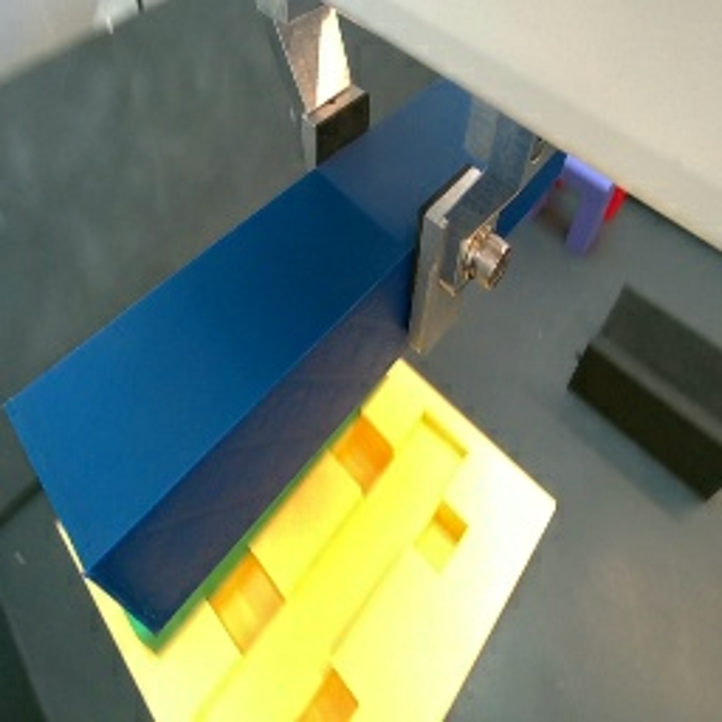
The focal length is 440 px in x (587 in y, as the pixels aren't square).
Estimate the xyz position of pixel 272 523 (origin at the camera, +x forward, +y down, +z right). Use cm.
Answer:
(28.3, 7.6, -5.1)

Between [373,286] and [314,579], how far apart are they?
0.651ft

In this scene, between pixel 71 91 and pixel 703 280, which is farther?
pixel 703 280

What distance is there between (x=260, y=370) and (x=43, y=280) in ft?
1.102

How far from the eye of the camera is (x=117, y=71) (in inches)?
14.62

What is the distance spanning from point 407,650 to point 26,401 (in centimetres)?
21.5

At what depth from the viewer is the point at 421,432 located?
0.322m

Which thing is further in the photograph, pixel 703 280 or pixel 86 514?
pixel 703 280

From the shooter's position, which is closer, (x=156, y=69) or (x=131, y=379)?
(x=131, y=379)

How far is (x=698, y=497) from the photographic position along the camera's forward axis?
0.341m

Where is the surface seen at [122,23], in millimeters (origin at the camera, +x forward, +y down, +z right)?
(373, -218, -196)

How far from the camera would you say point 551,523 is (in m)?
0.334

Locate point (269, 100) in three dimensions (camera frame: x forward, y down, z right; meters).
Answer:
(0.446, -0.201, -0.084)

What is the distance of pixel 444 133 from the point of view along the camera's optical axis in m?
0.153

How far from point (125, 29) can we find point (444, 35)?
0.409 meters

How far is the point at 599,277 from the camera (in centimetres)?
45.0

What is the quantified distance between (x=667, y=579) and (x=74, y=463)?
37.3 cm

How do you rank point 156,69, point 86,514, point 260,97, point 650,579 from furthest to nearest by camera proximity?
1. point 260,97
2. point 156,69
3. point 650,579
4. point 86,514

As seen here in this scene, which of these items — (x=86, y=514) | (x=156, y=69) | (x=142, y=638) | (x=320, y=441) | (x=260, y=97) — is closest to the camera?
(x=86, y=514)

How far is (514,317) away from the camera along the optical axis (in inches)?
16.84

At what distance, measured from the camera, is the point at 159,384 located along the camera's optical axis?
102 mm

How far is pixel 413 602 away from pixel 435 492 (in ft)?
0.201

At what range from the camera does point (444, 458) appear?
0.312 metres
